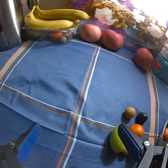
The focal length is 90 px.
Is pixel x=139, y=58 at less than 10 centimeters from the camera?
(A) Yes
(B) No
(B)
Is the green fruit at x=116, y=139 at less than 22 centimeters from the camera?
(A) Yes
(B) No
(A)
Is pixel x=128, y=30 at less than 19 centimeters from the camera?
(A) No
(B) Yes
(A)
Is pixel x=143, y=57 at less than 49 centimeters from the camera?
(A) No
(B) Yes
(B)
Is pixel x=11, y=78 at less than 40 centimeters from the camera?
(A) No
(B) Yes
(B)
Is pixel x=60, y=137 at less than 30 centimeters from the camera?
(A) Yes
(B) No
(A)
